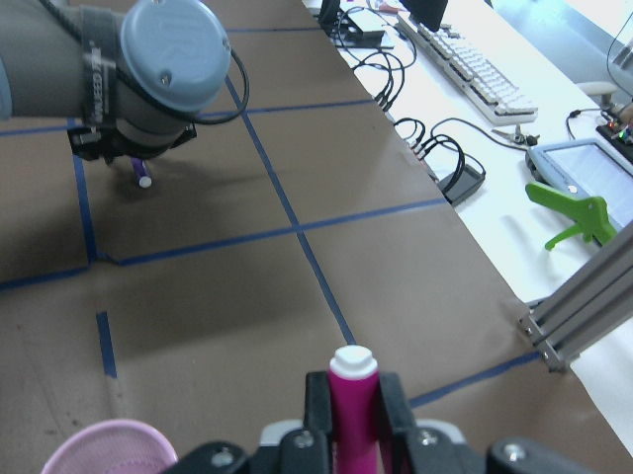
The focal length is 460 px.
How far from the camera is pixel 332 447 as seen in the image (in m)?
0.130

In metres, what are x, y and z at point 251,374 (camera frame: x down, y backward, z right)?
(0.143, -0.462, -0.071)

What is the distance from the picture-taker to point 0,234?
1.684ft

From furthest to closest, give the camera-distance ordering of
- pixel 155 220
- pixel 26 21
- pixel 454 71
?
pixel 454 71 → pixel 155 220 → pixel 26 21

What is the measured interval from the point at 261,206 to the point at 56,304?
0.878 ft

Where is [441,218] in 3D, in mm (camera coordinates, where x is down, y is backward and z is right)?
(-23, -679, 177)

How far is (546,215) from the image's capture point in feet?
2.738

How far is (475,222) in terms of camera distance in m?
0.782

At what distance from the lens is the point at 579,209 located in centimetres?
75.3

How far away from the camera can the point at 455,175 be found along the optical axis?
0.822m

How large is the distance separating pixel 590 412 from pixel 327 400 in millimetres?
500

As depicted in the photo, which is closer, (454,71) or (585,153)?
(585,153)

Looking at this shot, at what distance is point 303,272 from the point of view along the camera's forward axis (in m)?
0.561

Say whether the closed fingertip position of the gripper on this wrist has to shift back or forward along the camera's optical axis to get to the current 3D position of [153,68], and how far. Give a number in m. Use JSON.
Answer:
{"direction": "forward", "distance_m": 0.135}

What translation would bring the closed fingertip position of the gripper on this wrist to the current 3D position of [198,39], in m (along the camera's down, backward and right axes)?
(-0.191, -0.147, -0.094)

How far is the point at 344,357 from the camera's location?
0.457 feet

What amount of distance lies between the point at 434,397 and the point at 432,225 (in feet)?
0.859

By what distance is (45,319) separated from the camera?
0.458 metres

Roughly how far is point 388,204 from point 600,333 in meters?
0.314

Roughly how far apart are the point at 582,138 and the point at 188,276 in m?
0.930

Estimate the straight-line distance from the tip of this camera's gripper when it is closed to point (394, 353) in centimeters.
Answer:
36.5

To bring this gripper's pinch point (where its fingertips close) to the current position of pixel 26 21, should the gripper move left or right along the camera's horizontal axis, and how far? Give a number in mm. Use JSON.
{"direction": "left", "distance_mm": 195}

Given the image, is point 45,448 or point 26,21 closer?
point 26,21

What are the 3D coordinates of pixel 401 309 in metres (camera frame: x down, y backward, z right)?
(0.092, -0.553, 0.095)

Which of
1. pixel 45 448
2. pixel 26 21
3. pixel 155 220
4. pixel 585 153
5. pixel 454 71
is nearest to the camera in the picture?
pixel 26 21

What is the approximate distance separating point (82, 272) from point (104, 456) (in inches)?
8.14

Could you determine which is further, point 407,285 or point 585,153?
point 585,153
